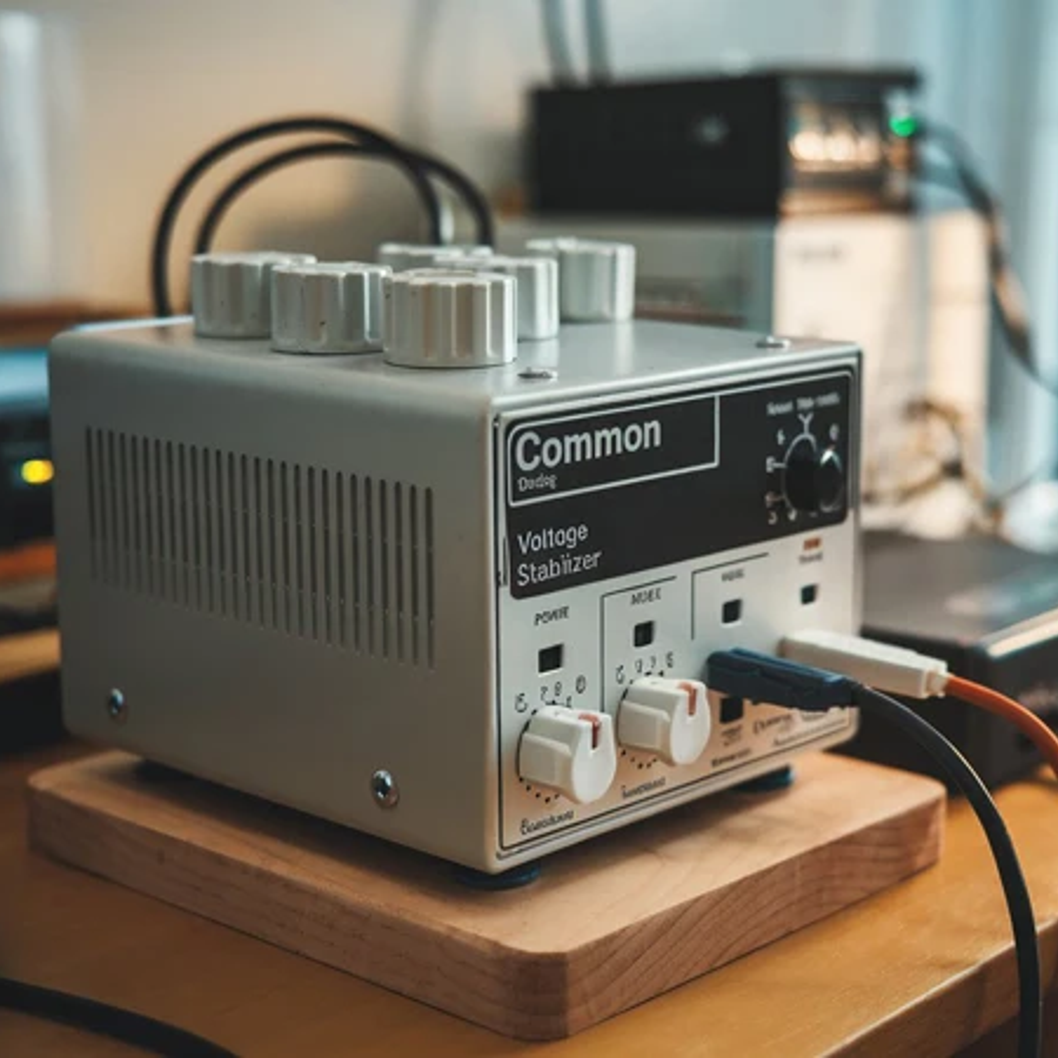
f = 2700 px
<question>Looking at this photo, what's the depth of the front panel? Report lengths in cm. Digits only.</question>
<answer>60.4</answer>
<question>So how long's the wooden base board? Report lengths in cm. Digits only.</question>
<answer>20.2</answer>
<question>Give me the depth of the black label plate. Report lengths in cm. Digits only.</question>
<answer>60.0</answer>
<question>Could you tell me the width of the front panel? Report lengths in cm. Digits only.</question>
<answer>12.6</answer>
